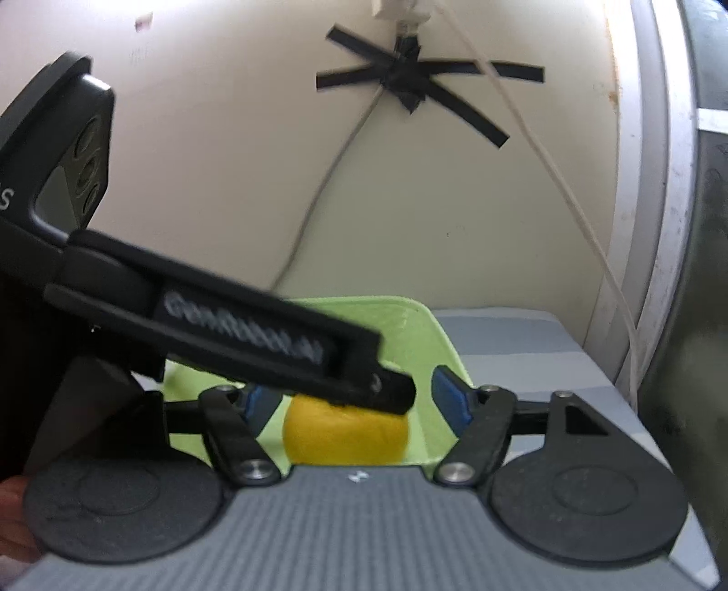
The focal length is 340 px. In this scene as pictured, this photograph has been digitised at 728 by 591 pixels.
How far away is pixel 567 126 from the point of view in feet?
0.900

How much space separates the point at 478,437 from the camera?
0.221ft

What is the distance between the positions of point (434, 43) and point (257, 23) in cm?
18.3

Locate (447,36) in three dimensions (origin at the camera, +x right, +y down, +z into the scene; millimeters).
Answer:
(89, -252, 252)

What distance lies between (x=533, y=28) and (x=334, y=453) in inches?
16.10

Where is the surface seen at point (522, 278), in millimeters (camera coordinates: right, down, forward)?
(185, -17, 346)

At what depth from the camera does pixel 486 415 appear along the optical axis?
78 mm

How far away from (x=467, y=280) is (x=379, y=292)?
0.318 ft

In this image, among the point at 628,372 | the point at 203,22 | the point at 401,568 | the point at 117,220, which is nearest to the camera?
the point at 401,568

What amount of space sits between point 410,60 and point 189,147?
250mm

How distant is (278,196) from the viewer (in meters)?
0.335

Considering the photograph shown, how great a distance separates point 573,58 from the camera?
0.240m

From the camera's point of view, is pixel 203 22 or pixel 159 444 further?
pixel 203 22

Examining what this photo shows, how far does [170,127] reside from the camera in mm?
308

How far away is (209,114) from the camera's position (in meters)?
0.302

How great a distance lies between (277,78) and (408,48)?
133 millimetres

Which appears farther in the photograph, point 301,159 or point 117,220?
point 117,220

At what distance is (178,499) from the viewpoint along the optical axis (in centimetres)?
4.4

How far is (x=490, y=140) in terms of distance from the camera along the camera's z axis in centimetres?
29.3

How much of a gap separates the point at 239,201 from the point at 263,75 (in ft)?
0.454

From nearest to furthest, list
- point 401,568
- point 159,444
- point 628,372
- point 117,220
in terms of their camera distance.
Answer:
point 401,568, point 159,444, point 628,372, point 117,220

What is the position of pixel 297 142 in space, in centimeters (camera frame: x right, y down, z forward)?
(-5.9, -15.0, 31.1)

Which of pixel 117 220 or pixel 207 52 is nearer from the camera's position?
pixel 207 52
